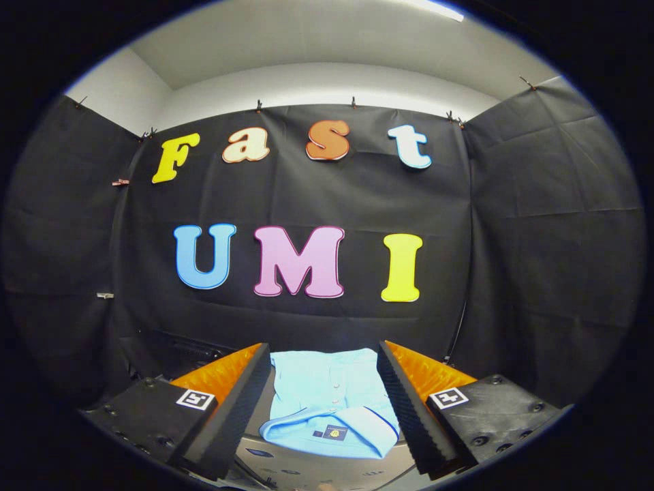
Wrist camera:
<question>What's the range from the camera to the small square marker at pixel (195,399)?</question>
<answer>55 millimeters</answer>
<question>What's the range from the camera to the light blue shirt at pixel (328,402)?</question>
<answer>275 millimeters</answer>
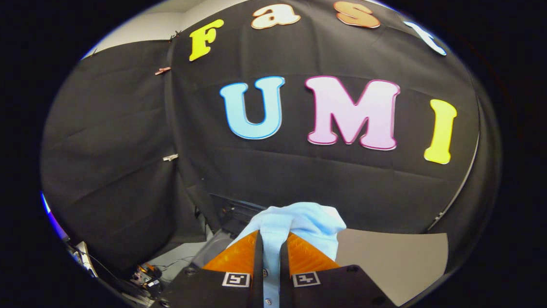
<question>What's the range from the camera to the pale blue shirt at pixel (293,225)?</question>
<answer>138 millimeters</answer>
<question>What's the range from the camera to pixel (353,109)?</question>
<answer>508 millimeters</answer>
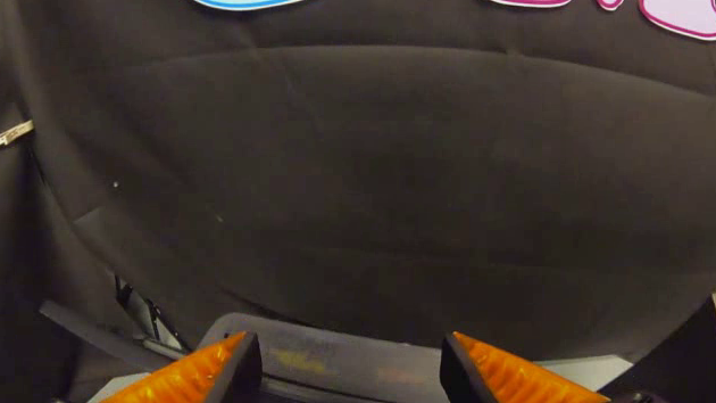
<question>What's the range from the camera to pixel (171,202)?</question>
<answer>657 millimeters</answer>
<question>What's the range from the camera to pixel (308,128)?</question>
<answer>499 millimeters</answer>
